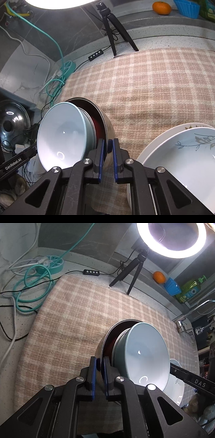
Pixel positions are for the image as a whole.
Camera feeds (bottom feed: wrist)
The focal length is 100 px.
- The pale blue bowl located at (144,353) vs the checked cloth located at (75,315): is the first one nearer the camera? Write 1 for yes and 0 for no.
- 1
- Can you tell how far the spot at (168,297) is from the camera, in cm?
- That's 51.2 cm.
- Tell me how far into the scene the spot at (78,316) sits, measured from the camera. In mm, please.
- That's 235 mm.
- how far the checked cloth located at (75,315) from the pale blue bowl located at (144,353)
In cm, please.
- Estimated: 17.4 cm.
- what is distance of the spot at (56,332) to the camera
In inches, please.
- 7.7 in from the camera.
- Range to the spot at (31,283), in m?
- It's about 0.223 m away.
